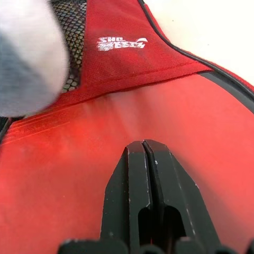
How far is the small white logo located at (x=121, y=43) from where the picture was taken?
Approximately 136 millimeters

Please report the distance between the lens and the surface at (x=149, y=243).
Approximately 62 millimeters

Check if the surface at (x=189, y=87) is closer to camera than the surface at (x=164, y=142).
No

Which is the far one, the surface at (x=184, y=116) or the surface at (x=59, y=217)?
The surface at (x=184, y=116)

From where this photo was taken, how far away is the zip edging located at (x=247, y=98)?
Approximately 118 millimeters

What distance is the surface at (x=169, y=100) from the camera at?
Approximately 118 millimeters

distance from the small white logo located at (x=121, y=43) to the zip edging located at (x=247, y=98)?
Approximately 82 millimeters

